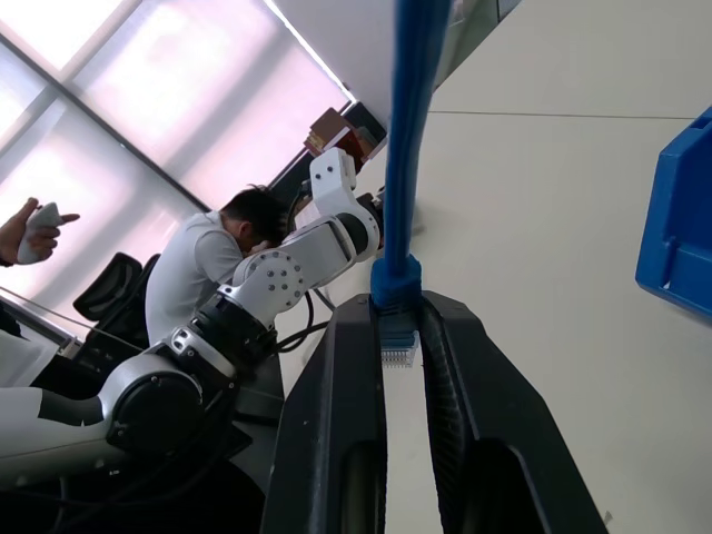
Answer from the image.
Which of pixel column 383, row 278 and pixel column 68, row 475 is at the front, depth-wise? pixel column 383, row 278
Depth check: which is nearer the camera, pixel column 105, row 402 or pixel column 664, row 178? pixel column 664, row 178
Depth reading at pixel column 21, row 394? 28.3 cm
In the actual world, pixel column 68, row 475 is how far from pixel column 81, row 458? 2.2 cm
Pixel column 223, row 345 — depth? 32.8 cm
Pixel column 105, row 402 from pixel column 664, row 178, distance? 34.4 cm
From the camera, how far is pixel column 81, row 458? 28.2 cm
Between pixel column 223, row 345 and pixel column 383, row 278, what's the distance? 26.6 cm
